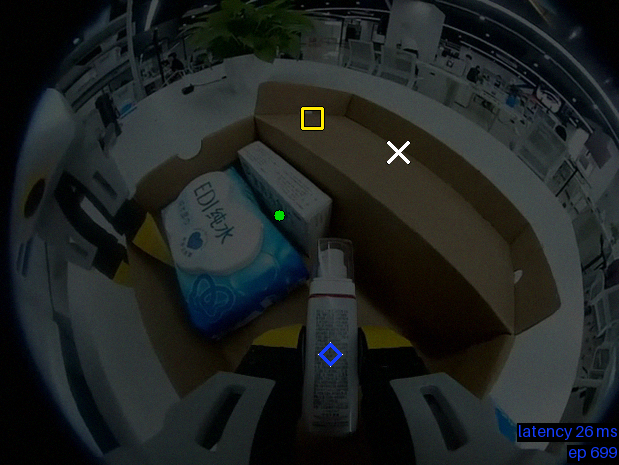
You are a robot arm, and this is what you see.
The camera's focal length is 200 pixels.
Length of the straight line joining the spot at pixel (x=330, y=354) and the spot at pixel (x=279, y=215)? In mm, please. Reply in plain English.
I'd say 128 mm.
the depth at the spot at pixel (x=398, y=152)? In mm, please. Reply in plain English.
That's 219 mm.
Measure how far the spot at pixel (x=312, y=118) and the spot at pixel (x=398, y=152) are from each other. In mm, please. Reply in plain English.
Just about 110 mm.
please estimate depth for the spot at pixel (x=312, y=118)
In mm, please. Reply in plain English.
Somewhere near 215 mm.
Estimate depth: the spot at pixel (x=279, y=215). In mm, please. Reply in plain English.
182 mm, roughly.
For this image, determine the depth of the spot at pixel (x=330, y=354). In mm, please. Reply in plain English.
Somewhere near 92 mm.
